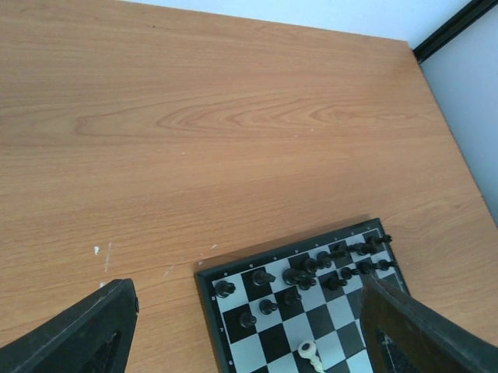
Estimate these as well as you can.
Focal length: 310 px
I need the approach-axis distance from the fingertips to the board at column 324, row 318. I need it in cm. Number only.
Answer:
18.5
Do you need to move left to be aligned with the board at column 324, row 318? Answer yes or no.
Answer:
No
